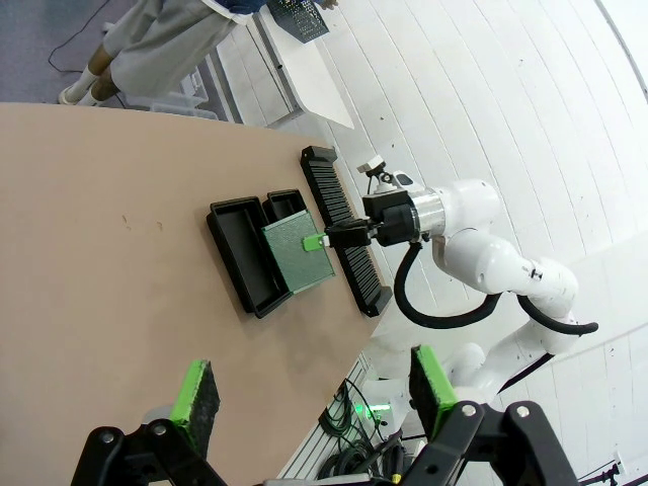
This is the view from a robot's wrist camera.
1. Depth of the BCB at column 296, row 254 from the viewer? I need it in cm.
The BCB at column 296, row 254 sits 57.5 cm from the camera.
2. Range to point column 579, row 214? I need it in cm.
In this image, the depth of point column 579, row 214 is roughly 170.7 cm.
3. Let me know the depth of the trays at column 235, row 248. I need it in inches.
The trays at column 235, row 248 appears at a camera distance of 23.4 in.
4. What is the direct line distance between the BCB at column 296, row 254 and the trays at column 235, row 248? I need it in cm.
Taking depth into account, the BCB at column 296, row 254 and the trays at column 235, row 248 are 10.5 cm apart.
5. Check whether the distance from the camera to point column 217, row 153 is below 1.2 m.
yes
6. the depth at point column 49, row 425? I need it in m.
Point column 49, row 425 has a depth from the camera of 0.241 m.
